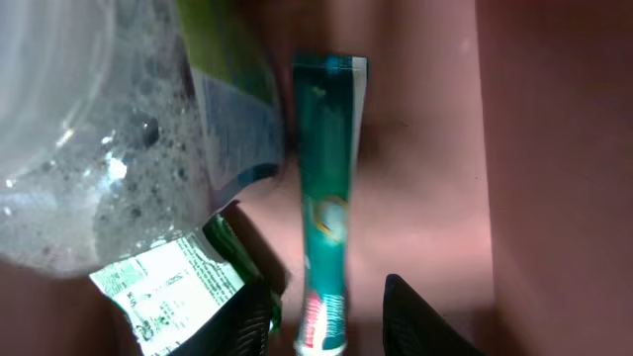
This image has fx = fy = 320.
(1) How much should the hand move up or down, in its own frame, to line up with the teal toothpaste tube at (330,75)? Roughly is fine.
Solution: The gripper should go 2 in up.
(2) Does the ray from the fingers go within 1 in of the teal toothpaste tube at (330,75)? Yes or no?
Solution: No.
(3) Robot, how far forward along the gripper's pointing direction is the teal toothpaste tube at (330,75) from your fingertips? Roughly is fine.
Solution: Something like 3 in.
